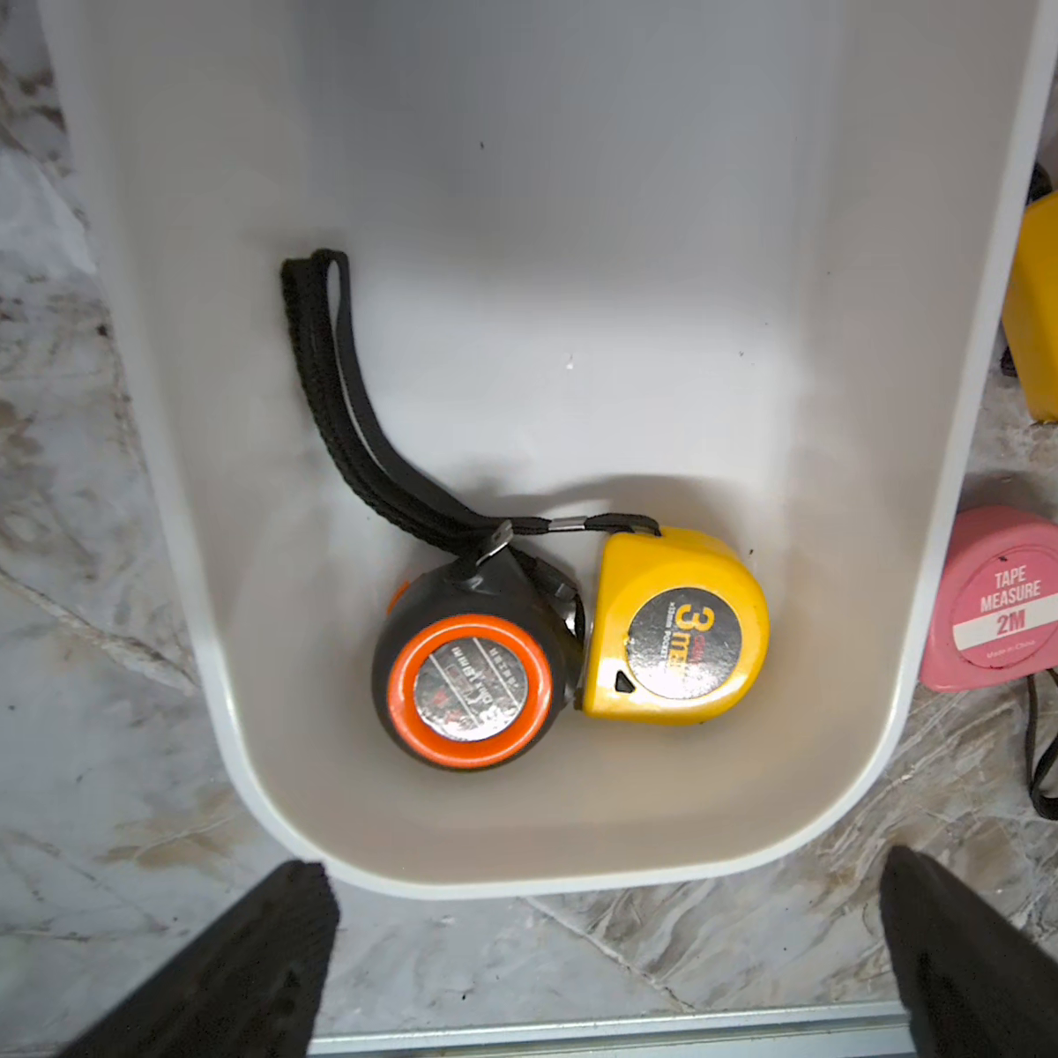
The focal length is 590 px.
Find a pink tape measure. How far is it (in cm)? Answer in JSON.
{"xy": [1008, 629], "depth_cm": 20.3}
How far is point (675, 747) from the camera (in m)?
0.19
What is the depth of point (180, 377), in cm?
11.6
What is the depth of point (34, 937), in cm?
22.1
